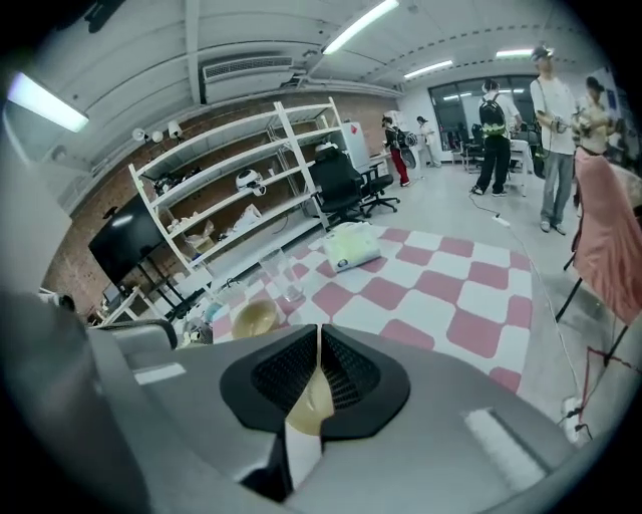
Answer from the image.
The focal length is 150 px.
How far away from the viewer does the point at 297,249 sit? Report lengths in feet.
Around 7.0 feet
Depth to the point at 310,305, please. Report lengths in feet.
Around 1.1 feet
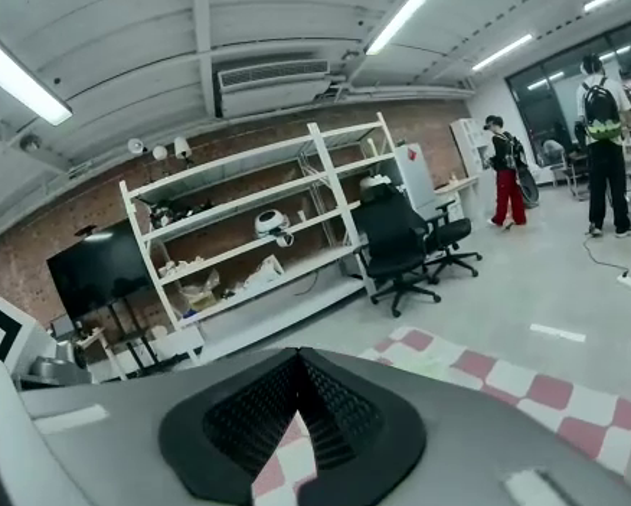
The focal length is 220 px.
How far away from the viewer does the point at 340,193 sit? Report lengths in feet.
Around 7.2 feet
Depth to the point at 448,183, please. Report lengths in feet.
Around 11.4 feet
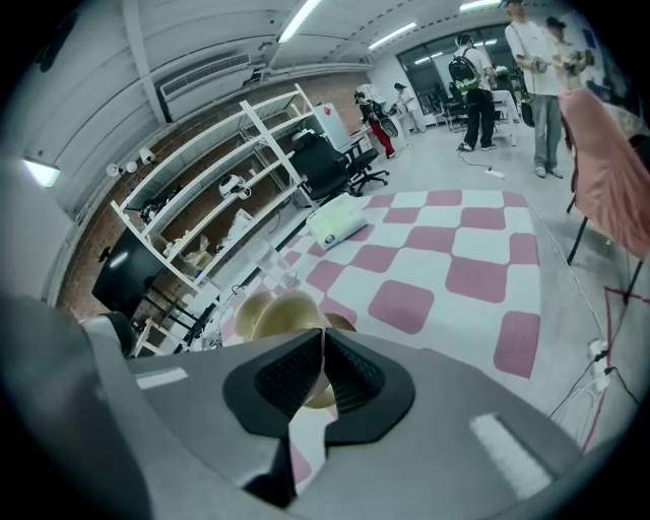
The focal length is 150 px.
How far away from the viewer does the point at 450,175 sit? Report lengths in feet.
Around 4.4 feet
Depth to the point at 328,191, please. Report lengths in feet.
Around 5.4 feet
